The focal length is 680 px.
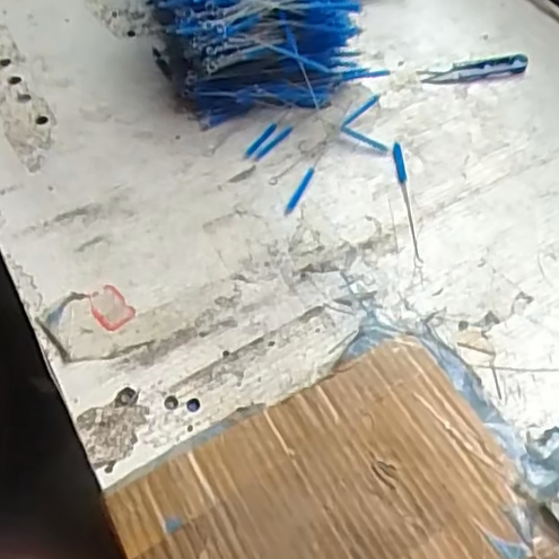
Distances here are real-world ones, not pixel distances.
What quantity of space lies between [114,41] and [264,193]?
0.868 feet

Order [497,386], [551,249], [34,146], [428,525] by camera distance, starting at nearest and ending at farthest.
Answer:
[428,525] < [497,386] < [551,249] < [34,146]

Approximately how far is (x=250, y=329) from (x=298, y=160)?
166 mm

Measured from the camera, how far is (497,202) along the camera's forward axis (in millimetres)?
545

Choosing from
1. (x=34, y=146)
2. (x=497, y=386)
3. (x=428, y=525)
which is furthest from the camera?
(x=34, y=146)

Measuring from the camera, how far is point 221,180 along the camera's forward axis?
22.06 inches

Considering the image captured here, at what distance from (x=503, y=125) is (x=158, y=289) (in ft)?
1.096

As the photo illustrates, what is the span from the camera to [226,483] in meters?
0.417

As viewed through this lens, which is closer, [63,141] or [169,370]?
[169,370]

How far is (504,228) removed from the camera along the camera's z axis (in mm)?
529

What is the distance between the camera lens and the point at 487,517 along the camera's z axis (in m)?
0.399

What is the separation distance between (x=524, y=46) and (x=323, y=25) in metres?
0.233

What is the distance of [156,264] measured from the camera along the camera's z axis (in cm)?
51.3

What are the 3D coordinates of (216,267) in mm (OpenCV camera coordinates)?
(-47, -10, 510)

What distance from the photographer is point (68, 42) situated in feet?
2.223

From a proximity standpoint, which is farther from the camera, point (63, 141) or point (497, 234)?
point (63, 141)

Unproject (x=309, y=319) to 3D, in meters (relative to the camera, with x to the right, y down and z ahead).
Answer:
(0.022, 0.027, 0.481)

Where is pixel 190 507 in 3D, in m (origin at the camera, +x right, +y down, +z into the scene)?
(-0.051, 0.131, 0.407)

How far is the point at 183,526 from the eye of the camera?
0.401 meters

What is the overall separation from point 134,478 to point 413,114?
0.386 meters

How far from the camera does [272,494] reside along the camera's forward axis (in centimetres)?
41.3

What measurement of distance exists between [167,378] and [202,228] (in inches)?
5.05

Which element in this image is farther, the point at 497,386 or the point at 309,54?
the point at 309,54
